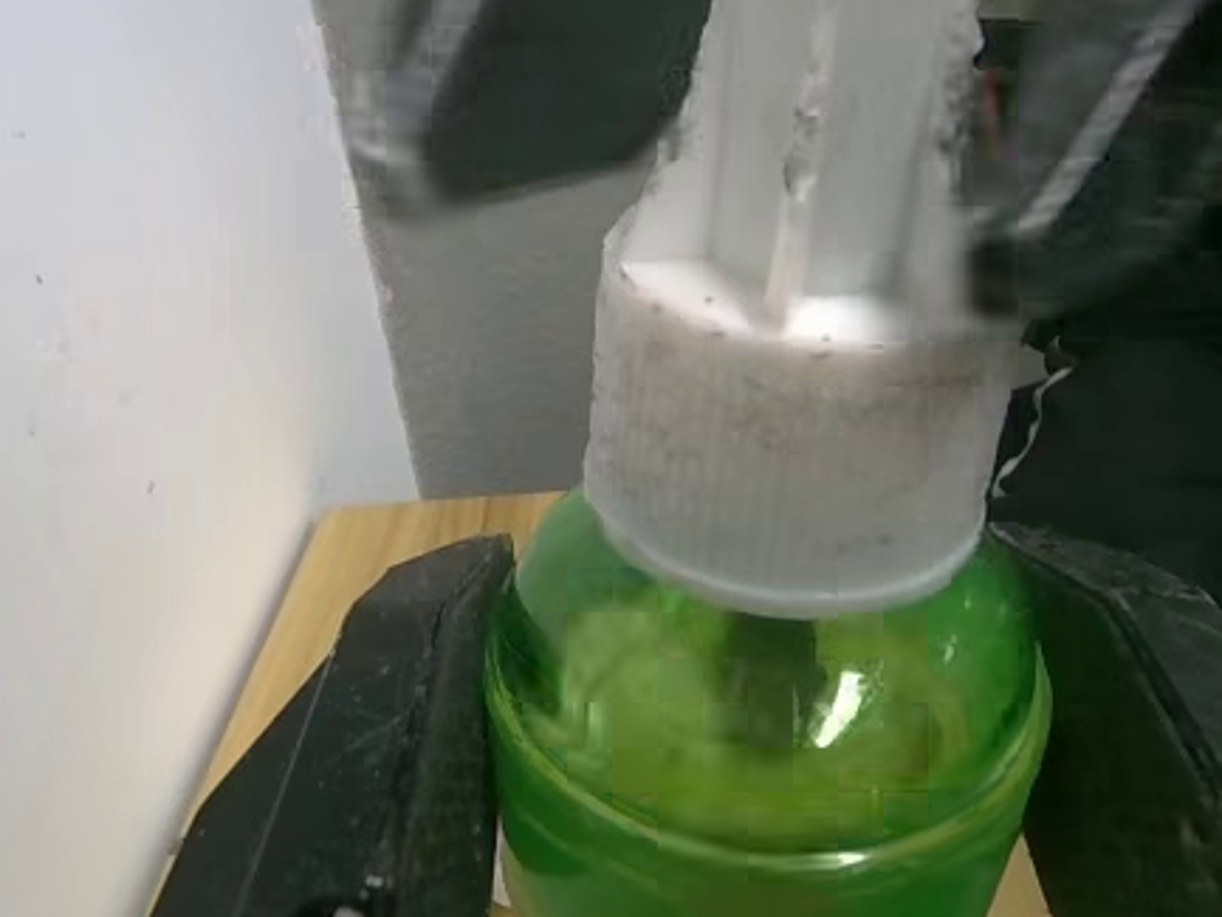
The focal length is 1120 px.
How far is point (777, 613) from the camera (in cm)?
6.6
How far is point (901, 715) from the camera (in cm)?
6.7
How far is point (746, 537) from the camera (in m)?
0.06
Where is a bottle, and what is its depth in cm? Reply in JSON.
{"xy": [766, 681], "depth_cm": 6.7}
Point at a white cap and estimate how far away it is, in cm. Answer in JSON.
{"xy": [800, 365], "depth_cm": 5.7}
